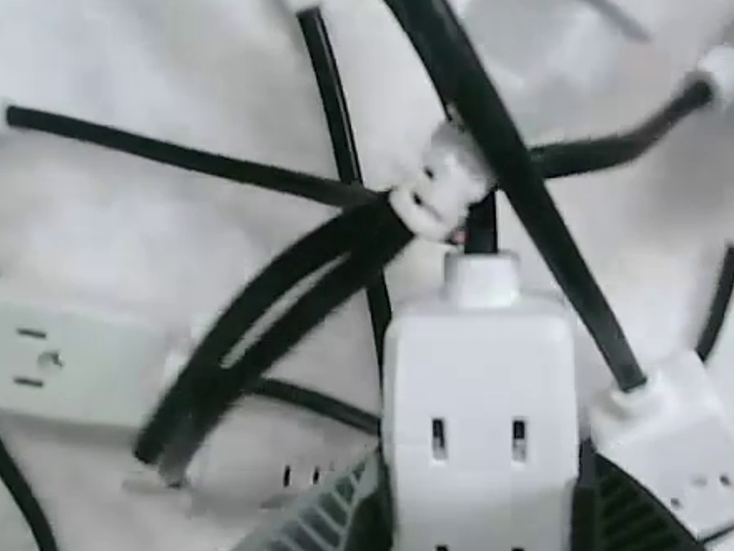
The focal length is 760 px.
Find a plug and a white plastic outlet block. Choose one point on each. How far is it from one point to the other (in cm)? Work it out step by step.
Plug: pixel (481, 416), depth ≈ 11.6 cm
White plastic outlet block: pixel (669, 433), depth ≈ 17.7 cm
Gap in the image plane ≈ 4.8 cm
Depth gap = 17.7 - 11.6 = 6.1 cm
Distance = √(gap in the image plane² + depth gap²) = √(4.8² + 6.1²) = 7.8 cm
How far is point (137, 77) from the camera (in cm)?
16.1
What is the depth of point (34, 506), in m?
0.197
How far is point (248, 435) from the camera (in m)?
0.190
